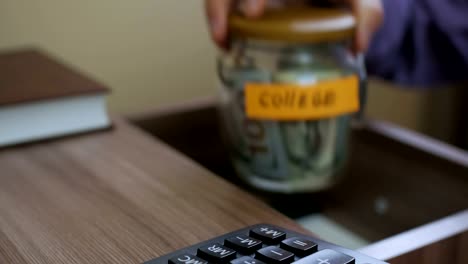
Give the true size of the yellow label on jar at (302, 99) along its longest axis.
Answer:
0.08 m
Looking at the picture, what's the actual width of the glass jar at (282, 86)?
Answer:
0.09 m
The jar lid at (295, 25) — real length?
Answer:
0.08 m
